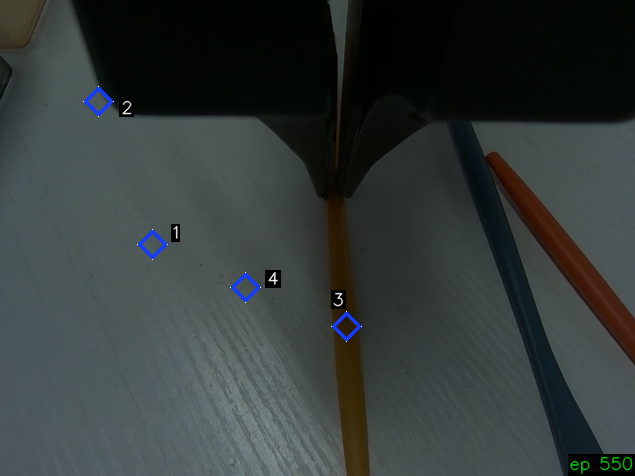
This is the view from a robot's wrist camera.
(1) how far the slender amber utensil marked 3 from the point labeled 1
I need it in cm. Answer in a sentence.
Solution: The distance from the slender amber utensil marked 3 to the point labeled 1 is 7.8 cm.
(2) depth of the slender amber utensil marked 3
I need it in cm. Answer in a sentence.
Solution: The slender amber utensil marked 3 has a depth from the camera of 12.9 cm.
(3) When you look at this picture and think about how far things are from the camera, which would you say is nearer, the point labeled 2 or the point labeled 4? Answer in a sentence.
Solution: From the camera's viewpoint, the closer of the point labeled 2 and the point labeled 4 is the point labeled 4.
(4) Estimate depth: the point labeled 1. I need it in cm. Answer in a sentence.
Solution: The depth of the point labeled 1 is 14.4 cm.
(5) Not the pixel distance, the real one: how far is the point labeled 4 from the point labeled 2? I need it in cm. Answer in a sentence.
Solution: The actual distance between the point labeled 4 and the point labeled 2 is close to 11.1 cm.
